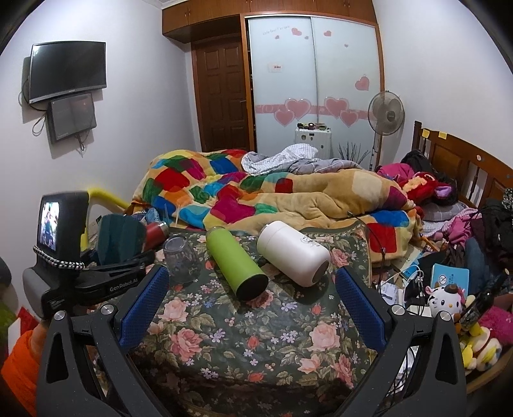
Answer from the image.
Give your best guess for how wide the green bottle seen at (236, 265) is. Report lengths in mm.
64 millimetres

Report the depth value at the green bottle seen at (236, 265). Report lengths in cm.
34.4 centimetres

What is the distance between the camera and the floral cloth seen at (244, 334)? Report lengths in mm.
286 millimetres

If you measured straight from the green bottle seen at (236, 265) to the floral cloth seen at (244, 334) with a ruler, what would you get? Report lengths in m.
0.124 metres

